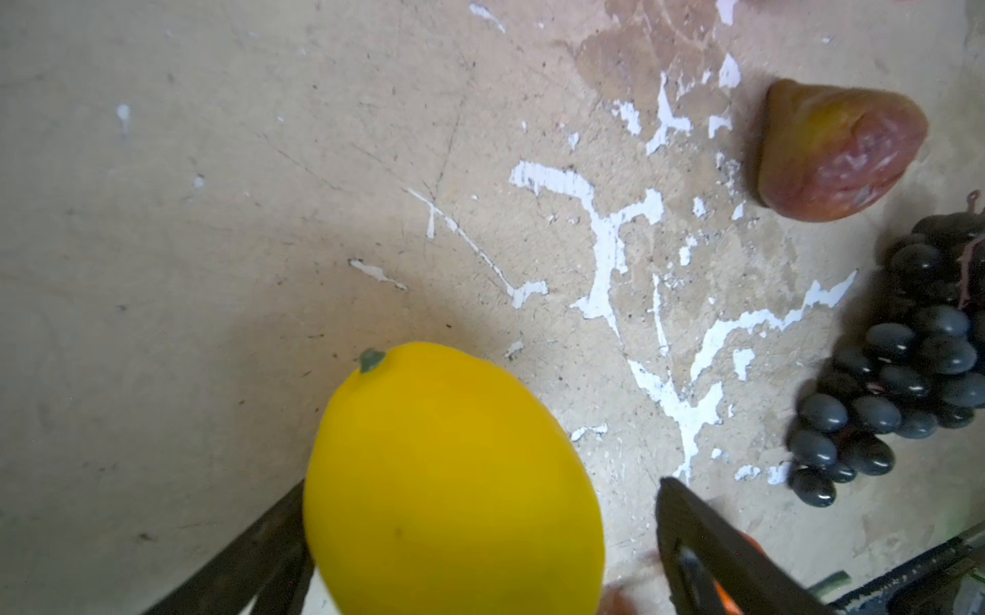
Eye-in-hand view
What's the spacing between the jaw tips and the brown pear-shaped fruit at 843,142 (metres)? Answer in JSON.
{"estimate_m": 0.176}
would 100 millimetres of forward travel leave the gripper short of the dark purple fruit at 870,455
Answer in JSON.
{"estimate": false}
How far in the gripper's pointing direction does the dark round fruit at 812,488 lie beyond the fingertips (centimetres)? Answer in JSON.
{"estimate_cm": 6.0}
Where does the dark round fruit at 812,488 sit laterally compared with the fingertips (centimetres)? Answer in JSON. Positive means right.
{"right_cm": 17.4}
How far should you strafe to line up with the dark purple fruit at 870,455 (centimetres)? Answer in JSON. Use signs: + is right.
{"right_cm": 19.0}
